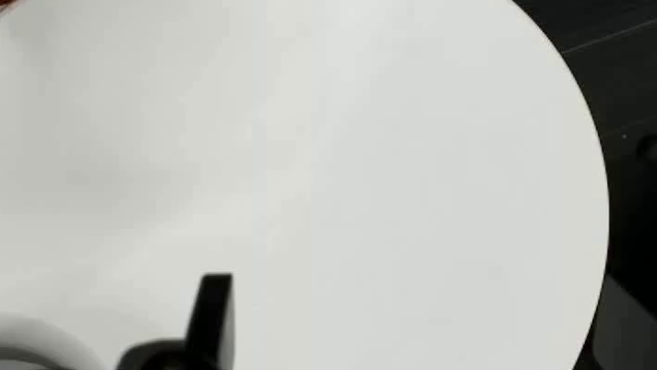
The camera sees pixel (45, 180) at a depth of 41.8 cm.
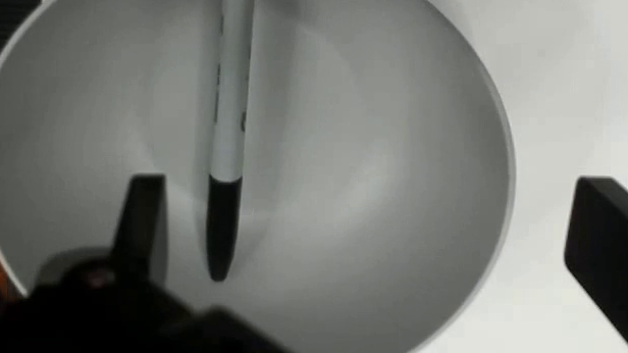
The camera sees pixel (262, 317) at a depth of 30.5 cm.
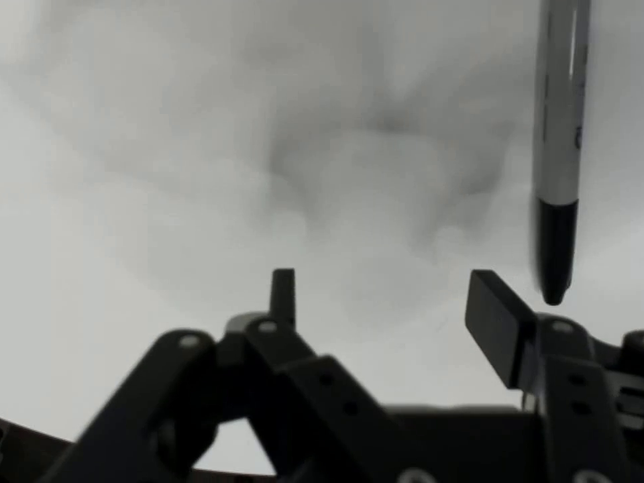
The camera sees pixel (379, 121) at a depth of 18.3 cm.
